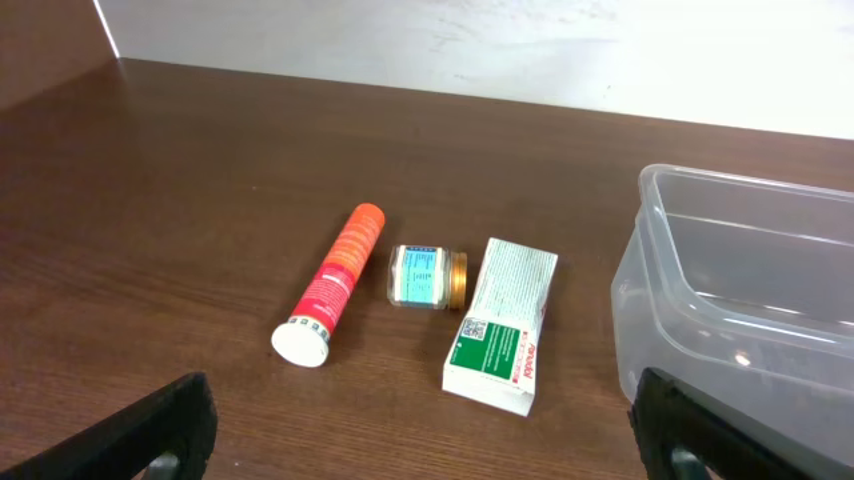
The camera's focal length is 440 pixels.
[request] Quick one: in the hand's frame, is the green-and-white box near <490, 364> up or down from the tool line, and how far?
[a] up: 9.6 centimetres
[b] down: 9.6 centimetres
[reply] [b] down: 9.6 centimetres
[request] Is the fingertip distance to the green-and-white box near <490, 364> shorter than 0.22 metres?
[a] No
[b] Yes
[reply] [b] Yes
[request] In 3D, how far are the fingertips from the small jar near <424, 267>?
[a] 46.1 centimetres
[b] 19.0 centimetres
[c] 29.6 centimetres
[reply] [b] 19.0 centimetres
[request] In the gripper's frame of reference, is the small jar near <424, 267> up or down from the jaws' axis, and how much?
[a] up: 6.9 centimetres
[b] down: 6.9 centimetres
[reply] [b] down: 6.9 centimetres
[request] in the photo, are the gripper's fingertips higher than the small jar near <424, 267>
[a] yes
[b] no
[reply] [b] no
